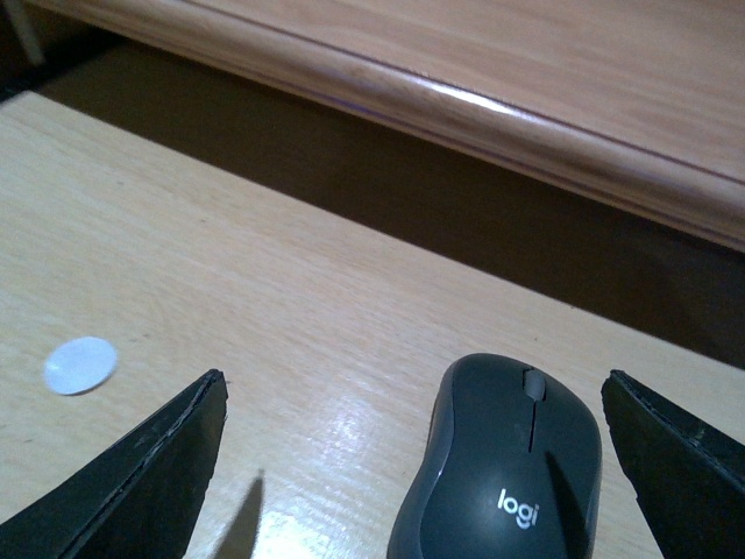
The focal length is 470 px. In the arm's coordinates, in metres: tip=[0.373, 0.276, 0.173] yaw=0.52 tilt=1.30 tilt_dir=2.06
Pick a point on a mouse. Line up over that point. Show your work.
Mouse: at (501, 467)
Where the gripper would land: (365, 509)
Offset right in the image ≈ 0.035 m
Offset up in the image ≈ 0.002 m
Image right, in the arm's axes = (cos(yaw), sin(yaw)) = (cos(0.52), sin(0.52)) = (0.868, 0.497)
Image up, in the arm's axes = (-sin(yaw), cos(yaw)) = (-0.497, 0.868)
Move = offset right · image right + offset up · image up = 0.035 · (0.868, 0.497) + 0.002 · (-0.497, 0.868) = (0.029, 0.019) m
New position = tip + move = (0.373, 0.276) + (0.029, 0.019) = (0.402, 0.295) m
Length of the move = √(0.029² + 0.019²) = 0.035 m
Lined up before moving (within 0.02 m)? 0.035 ≥ 0.02, so no
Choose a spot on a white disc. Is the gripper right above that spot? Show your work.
White disc: at (80, 365)
Where the gripper would land: (365, 509)
Offset right in the image ≈ -0.110 m
Offset up in the image ≈ 0.046 m
Image right, in the arm's axes = (cos(yaw), sin(yaw)) = (cos(0.52), sin(0.52)) = (0.868, 0.497)
Image up, in the arm's axes = (-sin(yaw), cos(yaw)) = (-0.497, 0.868)
Move = offset right · image right + offset up · image up = -0.110 · (0.868, 0.497) + 0.046 · (-0.497, 0.868) = (-0.118, -0.015) m
New position = tip + move = (0.373, 0.276) + (-0.118, -0.015) = (0.255, 0.261) m
Length of the move = √((-0.118)² + (-0.015)²) = 0.119 m
Lined up (within 0.02 m)? 0.119 ≥ 0.02, so no
